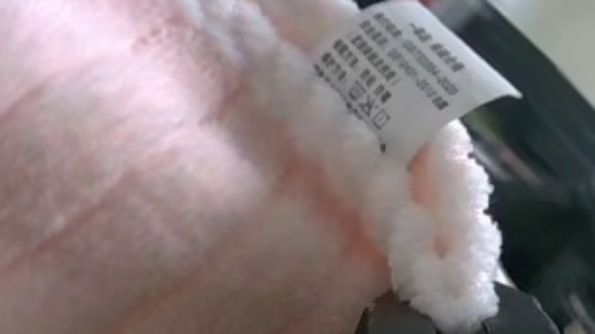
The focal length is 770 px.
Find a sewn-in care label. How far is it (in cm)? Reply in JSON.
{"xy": [409, 76], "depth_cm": 10.2}
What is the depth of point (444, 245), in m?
0.083
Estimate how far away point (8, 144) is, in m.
0.088
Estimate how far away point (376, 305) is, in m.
0.079
